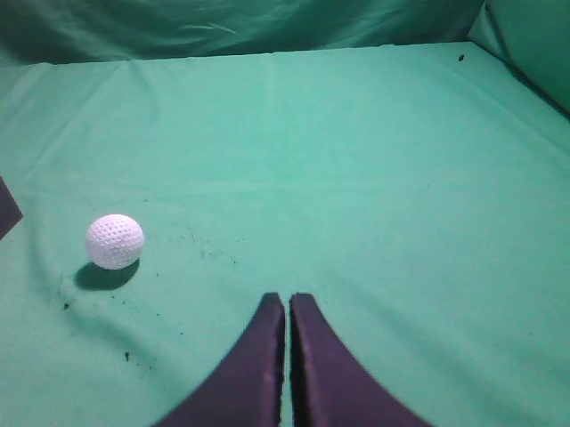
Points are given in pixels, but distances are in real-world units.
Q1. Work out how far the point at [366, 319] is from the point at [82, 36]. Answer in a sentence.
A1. The actual distance between the point at [366, 319] and the point at [82, 36] is close to 24.5 inches.

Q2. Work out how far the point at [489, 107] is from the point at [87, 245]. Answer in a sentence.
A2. The actual distance between the point at [489, 107] and the point at [87, 245] is close to 16.8 inches.

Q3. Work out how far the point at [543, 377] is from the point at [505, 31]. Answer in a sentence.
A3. The actual distance between the point at [543, 377] and the point at [505, 31] is close to 18.6 inches.

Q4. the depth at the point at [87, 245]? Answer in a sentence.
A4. The distance between the lens and the point at [87, 245] is 11.8 inches.

